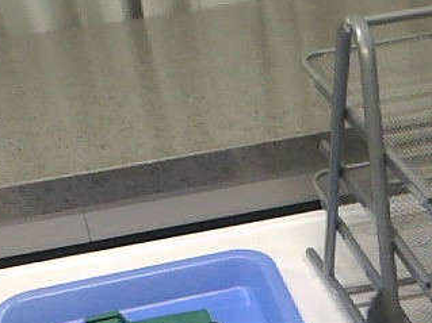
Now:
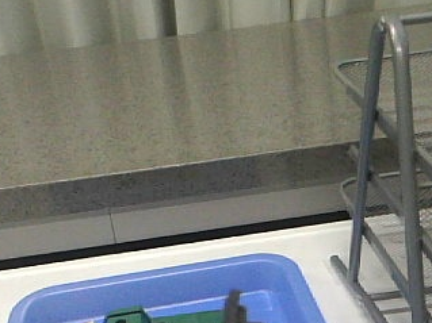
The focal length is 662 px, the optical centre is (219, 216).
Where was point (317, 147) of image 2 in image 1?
[289, 139]
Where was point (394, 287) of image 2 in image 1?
[367, 280]
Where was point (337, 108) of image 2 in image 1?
[308, 95]
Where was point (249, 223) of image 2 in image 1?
[224, 215]
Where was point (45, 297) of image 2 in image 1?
[22, 303]
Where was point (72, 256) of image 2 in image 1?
[47, 256]
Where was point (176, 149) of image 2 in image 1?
[148, 144]
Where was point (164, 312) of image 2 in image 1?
[143, 314]
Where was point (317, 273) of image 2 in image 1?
[293, 267]
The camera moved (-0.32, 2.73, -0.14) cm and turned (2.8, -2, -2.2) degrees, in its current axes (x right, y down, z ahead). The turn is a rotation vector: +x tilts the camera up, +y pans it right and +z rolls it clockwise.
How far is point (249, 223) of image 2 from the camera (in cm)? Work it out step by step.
In image 1: (224, 215)
Lens distortion: small
With the camera's turn undone = (224, 215) rotated by (-2.8, 2, 2.2) degrees = (247, 248)
Parallax in y = 248 - 223 = 25 px
Pixels from centre = 248 - 216 = 32 px
Depth = (focal length × move down - pixels from centre × move ahead) / parallax = (662 × 2.73 - 32 × (-0.14)) / 25 = (1807.26 - (-4.48)) / 25 = 1811.74 / 25 = 72.5 cm
